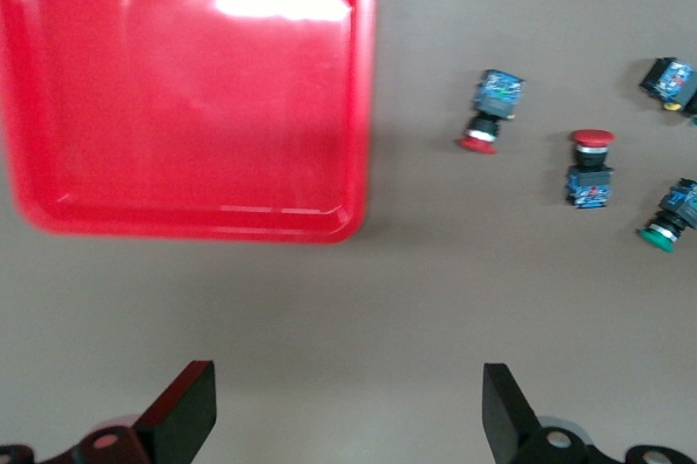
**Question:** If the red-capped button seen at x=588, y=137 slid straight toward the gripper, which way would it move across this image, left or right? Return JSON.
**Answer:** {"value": "left"}

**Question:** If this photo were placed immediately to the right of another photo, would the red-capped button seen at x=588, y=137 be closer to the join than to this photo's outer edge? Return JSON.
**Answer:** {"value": "no"}

